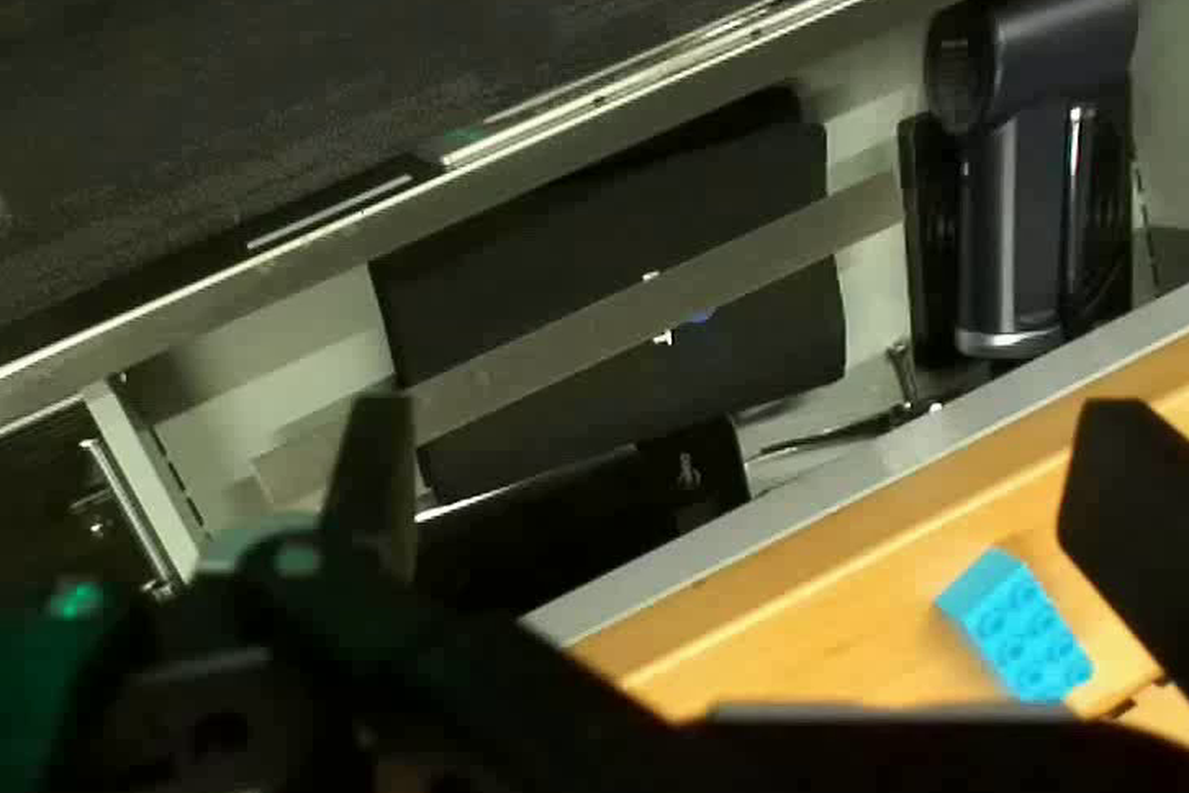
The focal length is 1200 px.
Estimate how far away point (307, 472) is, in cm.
53.0
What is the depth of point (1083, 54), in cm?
56.0
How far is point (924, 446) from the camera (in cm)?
51.9
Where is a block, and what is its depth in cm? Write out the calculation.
Position in the image: (999, 608)
Opposite edges: (968, 570), (1069, 691)
Span in pixels = √((1069 − 968)² + (691 − 570)²) = 158 px
Physical span ≈ 5.7 cm
Distance = focal length × physical span ÷ span in pixels = 1200 × 5.7 ÷ 158 = 43.3 cm
